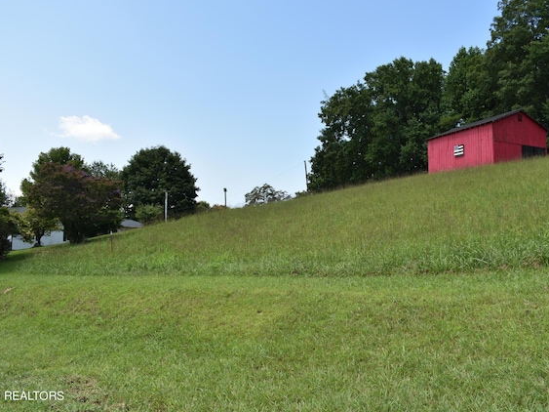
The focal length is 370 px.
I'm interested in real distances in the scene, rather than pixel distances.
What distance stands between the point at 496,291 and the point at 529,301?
21.1 inches

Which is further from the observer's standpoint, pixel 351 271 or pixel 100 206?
pixel 100 206

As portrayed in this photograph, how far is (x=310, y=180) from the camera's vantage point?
45.0m

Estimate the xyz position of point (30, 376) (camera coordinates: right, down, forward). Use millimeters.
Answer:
(-2946, 2061, 4562)

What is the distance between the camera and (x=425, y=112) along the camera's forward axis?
3570 cm

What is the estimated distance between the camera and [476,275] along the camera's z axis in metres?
6.05

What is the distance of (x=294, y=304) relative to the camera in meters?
5.47

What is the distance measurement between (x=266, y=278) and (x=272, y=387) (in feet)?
15.2

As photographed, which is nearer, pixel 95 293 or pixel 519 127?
pixel 95 293

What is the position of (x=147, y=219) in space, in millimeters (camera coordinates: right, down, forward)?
(-13682, 1426, 40317)

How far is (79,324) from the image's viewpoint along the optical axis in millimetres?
6725

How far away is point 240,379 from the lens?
12.2ft

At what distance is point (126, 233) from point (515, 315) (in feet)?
67.1

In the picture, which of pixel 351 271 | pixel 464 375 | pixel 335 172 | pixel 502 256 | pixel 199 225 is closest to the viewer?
pixel 464 375

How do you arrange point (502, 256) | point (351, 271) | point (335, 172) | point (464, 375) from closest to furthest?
point (464, 375) → point (502, 256) → point (351, 271) → point (335, 172)

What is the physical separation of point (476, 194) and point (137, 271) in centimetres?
1159

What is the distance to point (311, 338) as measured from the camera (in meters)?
4.40

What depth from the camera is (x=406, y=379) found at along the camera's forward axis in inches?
125

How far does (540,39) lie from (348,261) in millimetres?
31951

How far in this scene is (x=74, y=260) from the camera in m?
14.7

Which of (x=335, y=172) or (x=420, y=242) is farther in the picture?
(x=335, y=172)

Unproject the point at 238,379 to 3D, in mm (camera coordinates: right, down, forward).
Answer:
(-362, 1751, 3728)

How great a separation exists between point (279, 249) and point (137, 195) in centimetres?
4022
